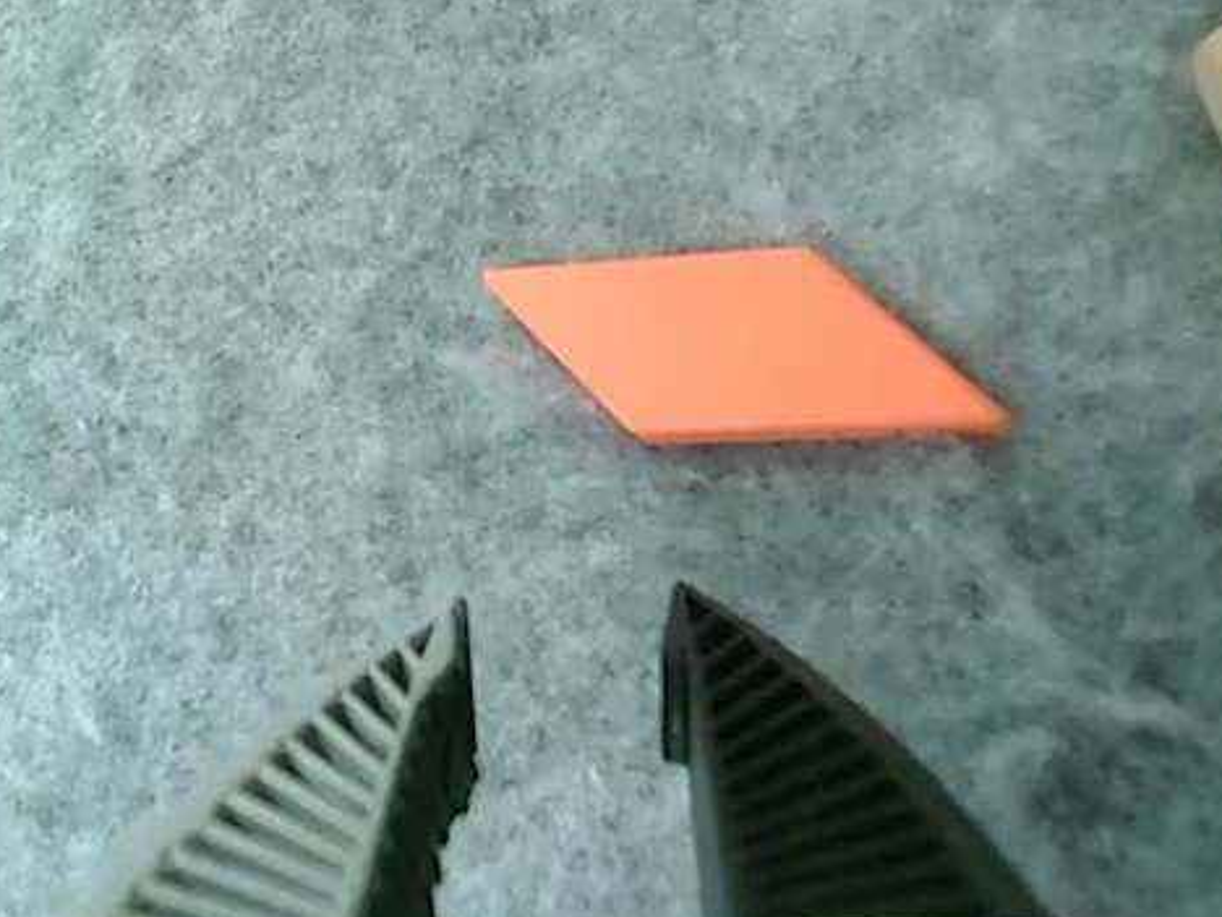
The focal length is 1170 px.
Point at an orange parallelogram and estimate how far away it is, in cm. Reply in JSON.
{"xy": [745, 348], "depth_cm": 14.9}
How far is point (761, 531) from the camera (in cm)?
15.2
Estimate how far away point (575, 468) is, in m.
0.16
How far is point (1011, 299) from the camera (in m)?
0.15
